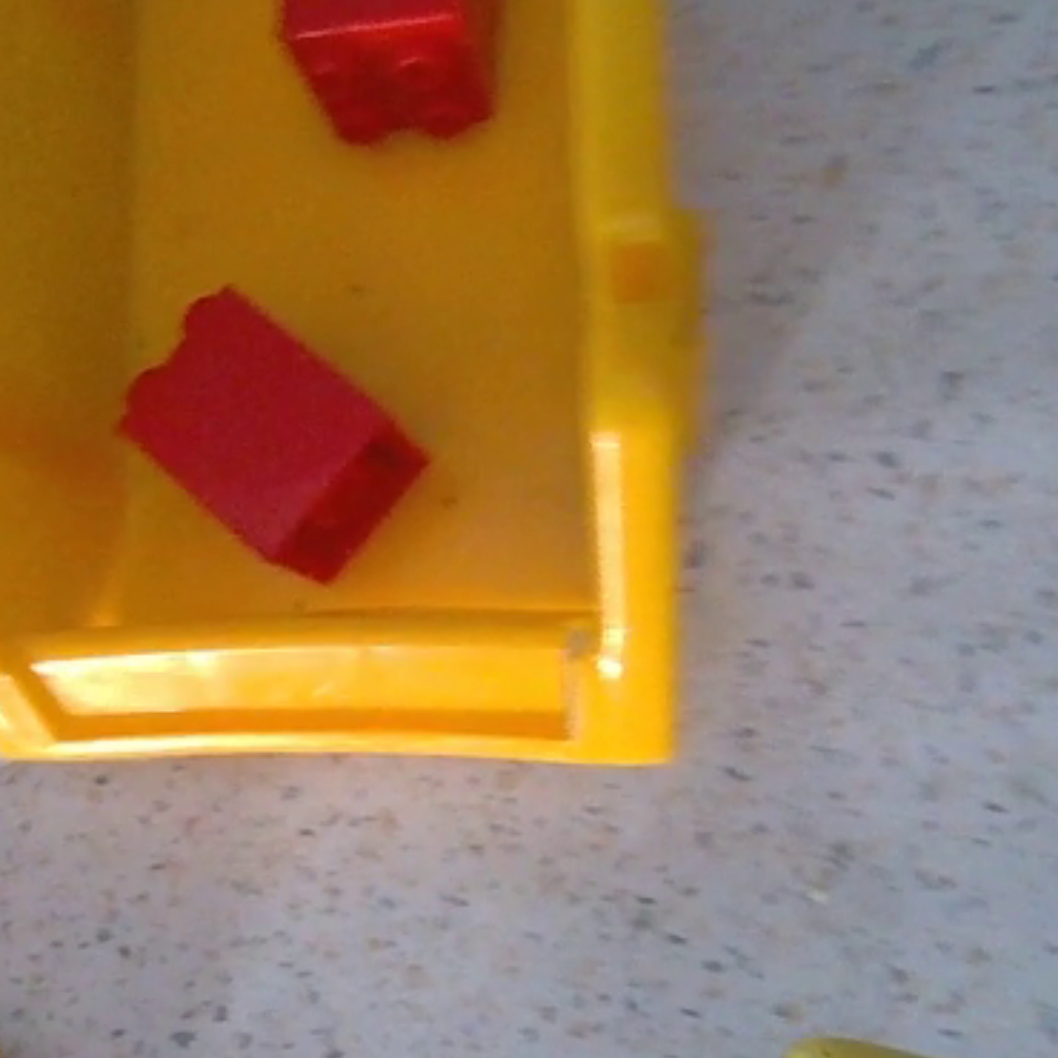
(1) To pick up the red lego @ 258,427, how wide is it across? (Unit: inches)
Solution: Somewhere near 1.2 in.
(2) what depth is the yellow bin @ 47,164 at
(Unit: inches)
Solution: Depth: 8.0 in.
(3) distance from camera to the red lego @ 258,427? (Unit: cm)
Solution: I'd estimate 18.6 cm.
